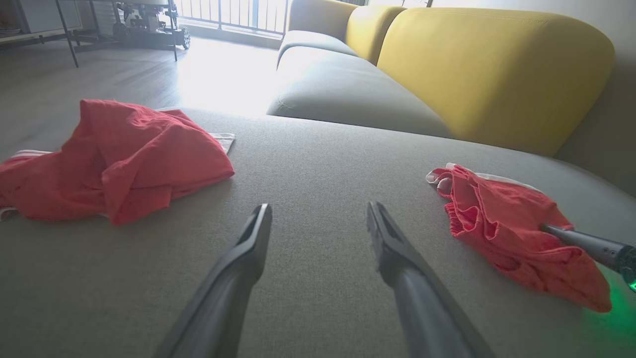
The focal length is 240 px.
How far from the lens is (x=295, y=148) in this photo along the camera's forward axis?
0.369 metres

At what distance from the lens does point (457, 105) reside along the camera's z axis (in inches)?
30.37

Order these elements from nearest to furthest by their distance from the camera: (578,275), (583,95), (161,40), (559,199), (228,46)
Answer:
(578,275) → (559,199) → (583,95) → (161,40) → (228,46)

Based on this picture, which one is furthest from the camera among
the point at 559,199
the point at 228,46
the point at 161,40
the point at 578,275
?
the point at 228,46

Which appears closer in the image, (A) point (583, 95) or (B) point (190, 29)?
(A) point (583, 95)

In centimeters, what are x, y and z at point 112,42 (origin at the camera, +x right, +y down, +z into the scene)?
(-179.0, -113.6, 205.9)

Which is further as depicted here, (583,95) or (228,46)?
(228,46)

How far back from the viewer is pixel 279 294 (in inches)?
7.57

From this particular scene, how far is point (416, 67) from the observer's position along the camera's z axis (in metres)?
1.044

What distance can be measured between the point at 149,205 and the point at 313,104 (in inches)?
21.70

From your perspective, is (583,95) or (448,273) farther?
(583,95)

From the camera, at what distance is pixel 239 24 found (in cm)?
312.4

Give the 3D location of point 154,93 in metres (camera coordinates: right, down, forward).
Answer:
(-0.938, -0.451, 1.395)

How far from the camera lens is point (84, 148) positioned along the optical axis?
0.218 metres

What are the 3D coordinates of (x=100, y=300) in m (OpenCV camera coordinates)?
(-0.156, 0.093, 0.168)

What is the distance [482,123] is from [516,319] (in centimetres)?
63.1

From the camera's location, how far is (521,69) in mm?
604

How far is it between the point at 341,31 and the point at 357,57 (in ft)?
3.934

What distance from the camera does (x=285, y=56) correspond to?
1.269m

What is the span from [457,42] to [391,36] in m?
0.627

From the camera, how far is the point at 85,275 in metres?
0.179

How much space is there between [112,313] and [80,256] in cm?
6.2

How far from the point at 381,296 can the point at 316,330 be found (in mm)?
62
